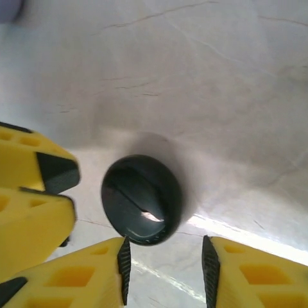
- I need the distance between the fingertips and the case at pixel [142, 199].
Options: 1.5 cm | 3.3 cm | 0.7 cm
- 3.3 cm
